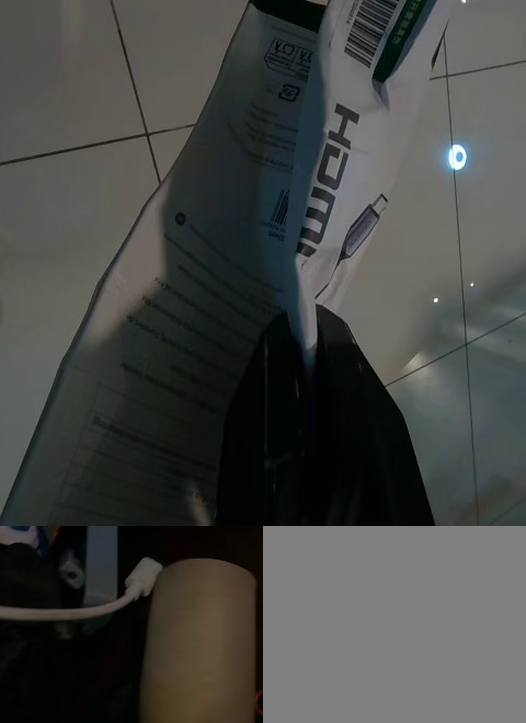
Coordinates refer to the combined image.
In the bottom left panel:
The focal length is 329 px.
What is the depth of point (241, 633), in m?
0.094
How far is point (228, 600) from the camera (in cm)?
9.5
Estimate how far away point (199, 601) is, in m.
0.092
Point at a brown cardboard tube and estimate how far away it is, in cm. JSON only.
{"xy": [199, 693], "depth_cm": 8.3}
